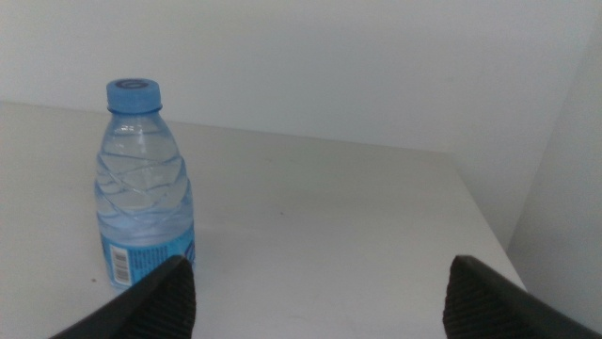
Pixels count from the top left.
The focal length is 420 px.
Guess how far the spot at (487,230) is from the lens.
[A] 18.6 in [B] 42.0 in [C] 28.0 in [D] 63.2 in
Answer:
A
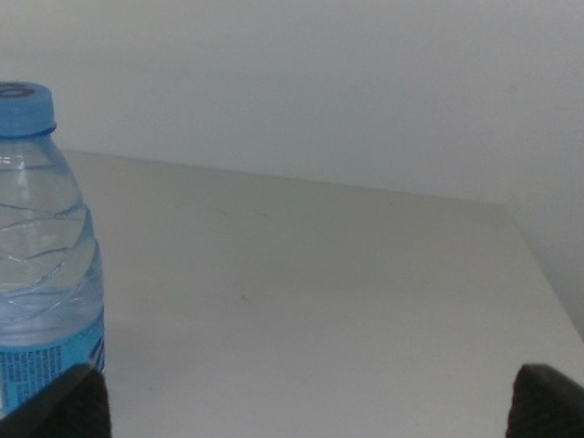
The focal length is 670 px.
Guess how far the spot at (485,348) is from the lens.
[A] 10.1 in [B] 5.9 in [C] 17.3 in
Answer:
C
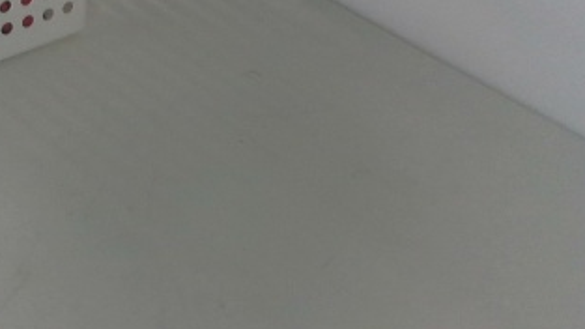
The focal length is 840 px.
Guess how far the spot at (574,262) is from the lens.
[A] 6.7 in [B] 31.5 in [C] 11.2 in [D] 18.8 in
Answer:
D
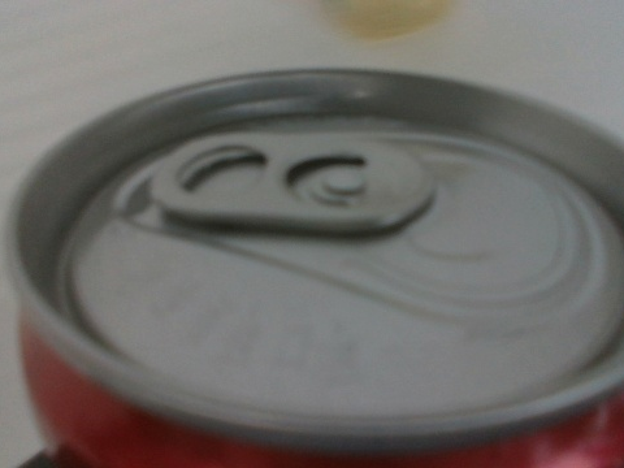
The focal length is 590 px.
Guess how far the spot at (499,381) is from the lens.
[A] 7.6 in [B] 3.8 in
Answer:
B
